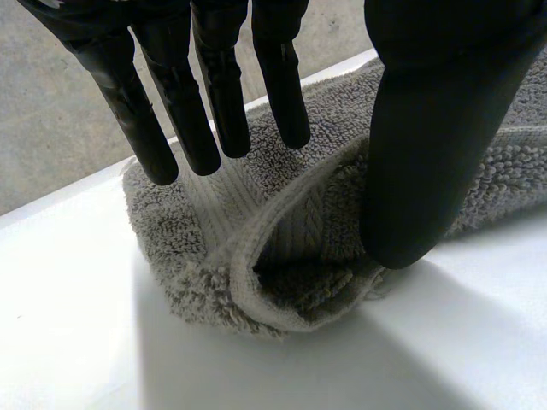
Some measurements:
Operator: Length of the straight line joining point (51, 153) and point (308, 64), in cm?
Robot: 49.9 centimeters
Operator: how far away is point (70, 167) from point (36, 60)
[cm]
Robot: 16.7 centimeters
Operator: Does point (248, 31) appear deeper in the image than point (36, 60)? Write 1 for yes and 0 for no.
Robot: 1
